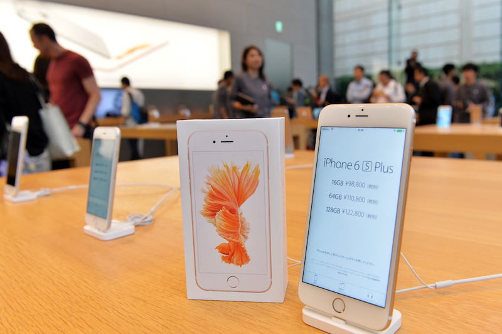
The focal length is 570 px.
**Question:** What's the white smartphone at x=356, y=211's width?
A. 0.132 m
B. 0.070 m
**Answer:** B

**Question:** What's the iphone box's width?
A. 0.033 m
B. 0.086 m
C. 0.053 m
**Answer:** B

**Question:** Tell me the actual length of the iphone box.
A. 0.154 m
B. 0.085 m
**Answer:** A

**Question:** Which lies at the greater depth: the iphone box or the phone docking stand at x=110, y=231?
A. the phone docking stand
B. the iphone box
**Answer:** A

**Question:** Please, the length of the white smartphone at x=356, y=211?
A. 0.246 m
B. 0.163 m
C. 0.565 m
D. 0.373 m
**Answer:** B

